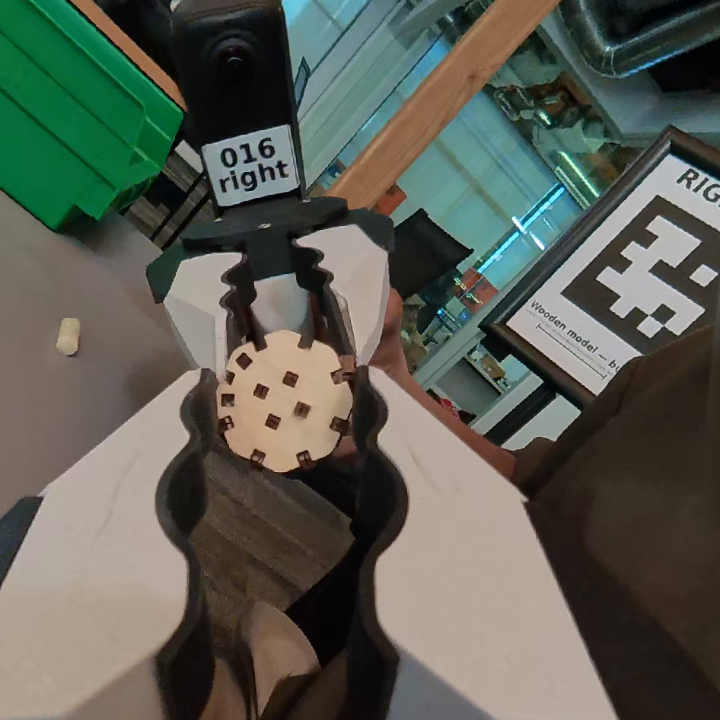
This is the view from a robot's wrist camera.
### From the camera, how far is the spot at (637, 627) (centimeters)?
Along the camera's viewing axis, the spot at (637, 627) is 7.5 centimeters out.

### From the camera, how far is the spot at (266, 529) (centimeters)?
Along the camera's viewing axis, the spot at (266, 529) is 193.2 centimeters out.

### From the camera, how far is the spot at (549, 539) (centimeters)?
Along the camera's viewing axis, the spot at (549, 539) is 8.8 centimeters out.

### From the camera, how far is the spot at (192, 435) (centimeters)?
Along the camera's viewing axis, the spot at (192, 435) is 10.4 centimeters out.

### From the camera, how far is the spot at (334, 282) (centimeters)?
Along the camera's viewing axis, the spot at (334, 282) is 18.3 centimeters out.

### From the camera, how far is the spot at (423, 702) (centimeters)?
Along the camera's viewing axis, the spot at (423, 702) is 6.5 centimeters out.

